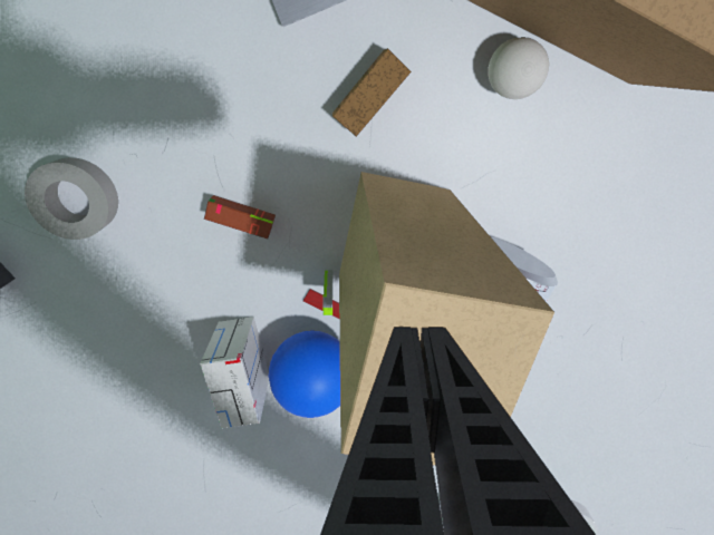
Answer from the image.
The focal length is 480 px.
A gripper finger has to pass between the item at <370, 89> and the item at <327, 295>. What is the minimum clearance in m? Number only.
0.115

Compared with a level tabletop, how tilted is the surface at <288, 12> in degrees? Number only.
0

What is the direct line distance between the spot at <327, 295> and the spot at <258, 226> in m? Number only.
0.075

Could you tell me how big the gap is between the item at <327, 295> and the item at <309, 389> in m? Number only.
0.029

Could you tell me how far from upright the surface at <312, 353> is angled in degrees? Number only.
28

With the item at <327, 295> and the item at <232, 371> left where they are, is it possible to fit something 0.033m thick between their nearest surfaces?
yes

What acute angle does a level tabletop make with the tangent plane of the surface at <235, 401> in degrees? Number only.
0

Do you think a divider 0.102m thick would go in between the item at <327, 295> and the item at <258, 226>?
no

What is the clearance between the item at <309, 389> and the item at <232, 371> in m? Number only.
0.009

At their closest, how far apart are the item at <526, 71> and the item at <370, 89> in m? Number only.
0.054

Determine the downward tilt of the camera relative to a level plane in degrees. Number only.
66

